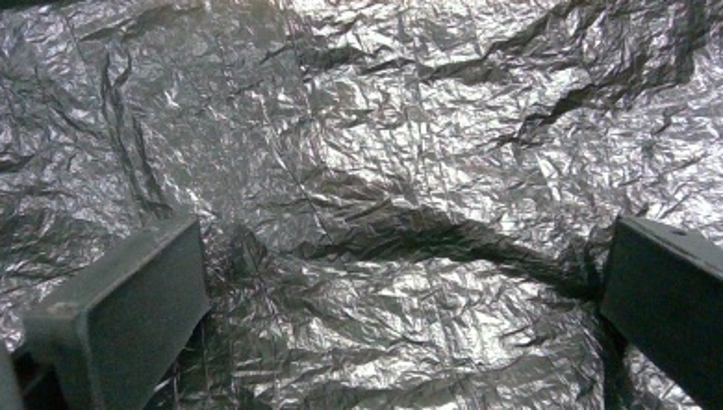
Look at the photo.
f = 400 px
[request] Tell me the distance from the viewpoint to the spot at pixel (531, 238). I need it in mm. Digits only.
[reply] 104
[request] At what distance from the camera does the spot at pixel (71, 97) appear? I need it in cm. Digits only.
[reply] 12.7
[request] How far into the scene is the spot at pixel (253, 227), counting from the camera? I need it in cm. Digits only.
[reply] 10.7
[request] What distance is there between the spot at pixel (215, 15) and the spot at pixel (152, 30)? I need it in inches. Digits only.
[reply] 0.9
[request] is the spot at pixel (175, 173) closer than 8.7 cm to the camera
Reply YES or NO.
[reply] NO
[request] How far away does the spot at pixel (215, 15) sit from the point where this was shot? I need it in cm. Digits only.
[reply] 14.2
